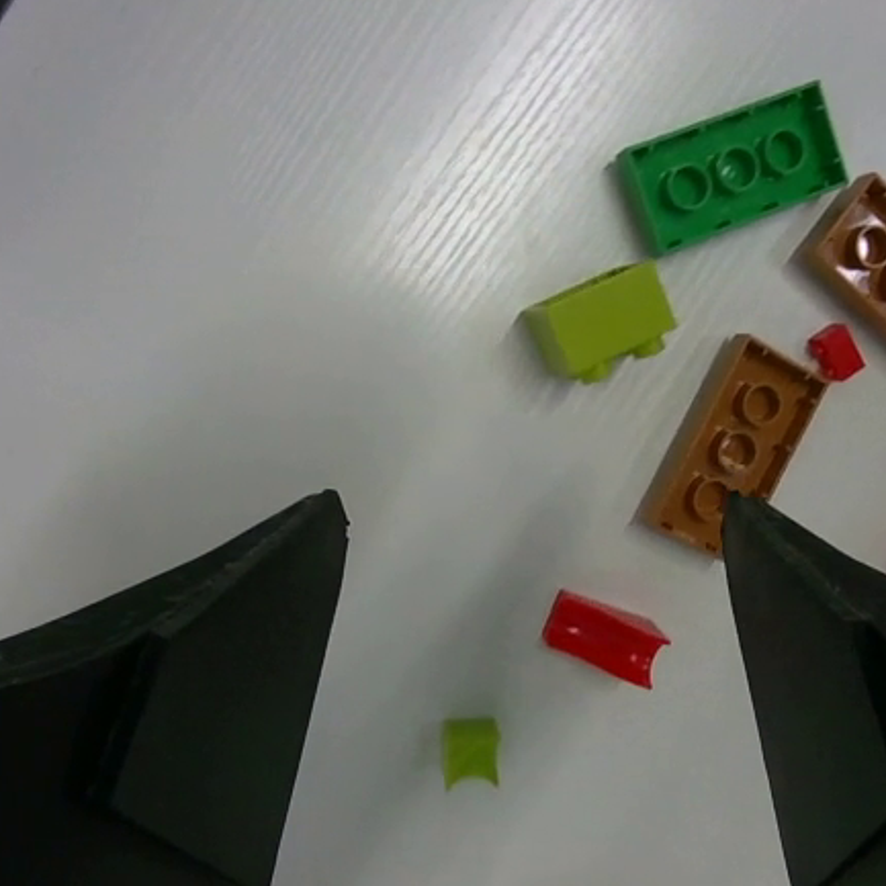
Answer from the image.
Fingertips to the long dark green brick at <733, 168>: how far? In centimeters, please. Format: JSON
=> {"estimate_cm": 13.8}
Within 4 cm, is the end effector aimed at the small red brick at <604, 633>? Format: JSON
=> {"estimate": false}
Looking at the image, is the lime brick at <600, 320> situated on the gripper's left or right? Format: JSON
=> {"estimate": "right"}
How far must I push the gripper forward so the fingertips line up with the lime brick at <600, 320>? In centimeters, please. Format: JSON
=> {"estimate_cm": 7.0}
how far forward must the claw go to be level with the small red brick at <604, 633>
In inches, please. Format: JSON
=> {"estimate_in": 0.9}
